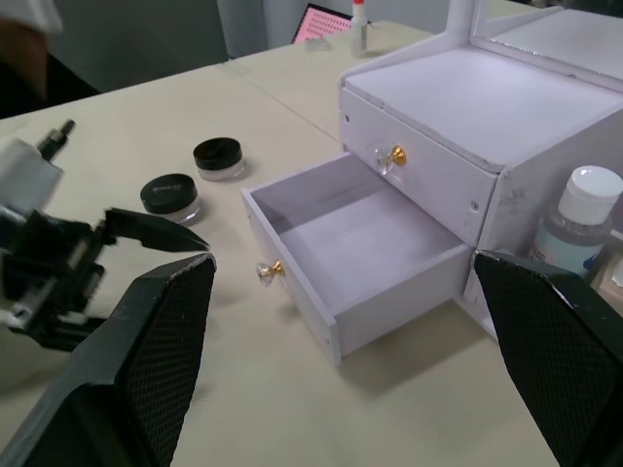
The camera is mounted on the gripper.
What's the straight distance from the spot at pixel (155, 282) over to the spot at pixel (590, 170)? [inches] approximately 8.0 in
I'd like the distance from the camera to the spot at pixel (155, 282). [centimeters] approximately 7.5 cm
